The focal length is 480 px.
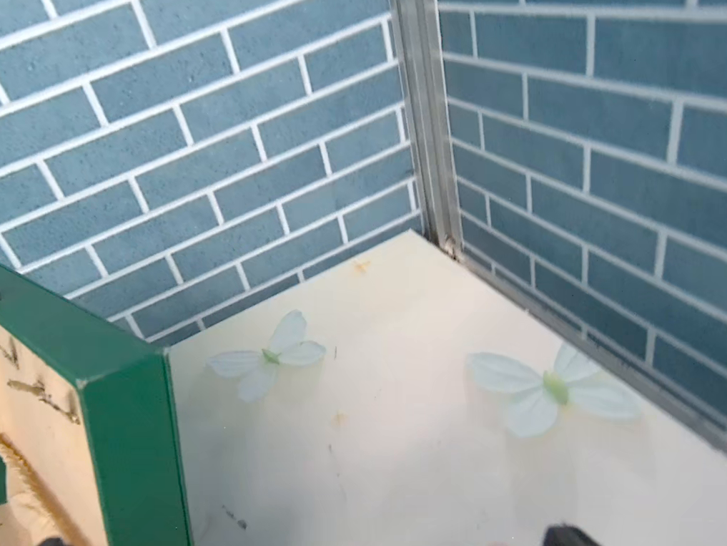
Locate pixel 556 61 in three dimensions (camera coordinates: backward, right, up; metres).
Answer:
(-0.388, 0.141, 0.148)

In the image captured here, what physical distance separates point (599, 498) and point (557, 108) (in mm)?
265

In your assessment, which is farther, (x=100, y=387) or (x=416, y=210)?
(x=416, y=210)

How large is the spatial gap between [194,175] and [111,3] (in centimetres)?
14.7

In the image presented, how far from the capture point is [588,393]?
1.210ft

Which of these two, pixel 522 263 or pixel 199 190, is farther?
pixel 522 263

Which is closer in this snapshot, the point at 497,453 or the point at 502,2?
the point at 497,453

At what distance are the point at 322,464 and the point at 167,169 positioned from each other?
0.924 feet

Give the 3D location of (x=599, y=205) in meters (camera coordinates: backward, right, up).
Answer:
(-0.407, 0.180, 0.049)

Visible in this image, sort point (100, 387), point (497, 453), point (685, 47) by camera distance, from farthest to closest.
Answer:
point (497, 453) > point (685, 47) > point (100, 387)

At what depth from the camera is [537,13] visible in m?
0.386

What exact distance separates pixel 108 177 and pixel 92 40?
4.19 inches

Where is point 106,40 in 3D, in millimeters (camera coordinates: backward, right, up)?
(-371, -212, 178)

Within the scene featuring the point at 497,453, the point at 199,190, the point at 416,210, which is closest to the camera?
the point at 497,453

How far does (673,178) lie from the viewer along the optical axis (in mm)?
340

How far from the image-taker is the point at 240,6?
0.406m

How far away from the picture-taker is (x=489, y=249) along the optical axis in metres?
0.569

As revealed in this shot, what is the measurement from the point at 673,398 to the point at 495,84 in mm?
280

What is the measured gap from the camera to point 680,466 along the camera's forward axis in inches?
12.52

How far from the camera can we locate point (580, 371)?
0.387 m

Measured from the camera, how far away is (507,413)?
367 millimetres

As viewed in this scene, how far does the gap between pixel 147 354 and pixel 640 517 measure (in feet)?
0.953

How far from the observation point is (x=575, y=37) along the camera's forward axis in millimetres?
364
